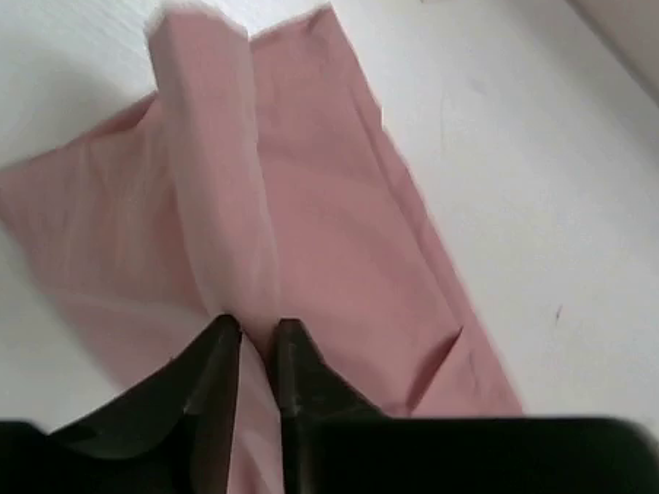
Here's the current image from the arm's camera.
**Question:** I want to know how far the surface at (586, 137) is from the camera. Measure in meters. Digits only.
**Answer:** 0.428

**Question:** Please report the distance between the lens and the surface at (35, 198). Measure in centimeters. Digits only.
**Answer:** 29.5

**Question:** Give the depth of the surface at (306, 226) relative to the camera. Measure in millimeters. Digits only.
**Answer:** 361

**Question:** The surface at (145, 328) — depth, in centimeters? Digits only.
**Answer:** 31.5

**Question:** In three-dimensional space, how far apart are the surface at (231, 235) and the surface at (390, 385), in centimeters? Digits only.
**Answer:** 29.4

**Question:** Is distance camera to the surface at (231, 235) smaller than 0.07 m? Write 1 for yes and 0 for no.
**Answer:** 0

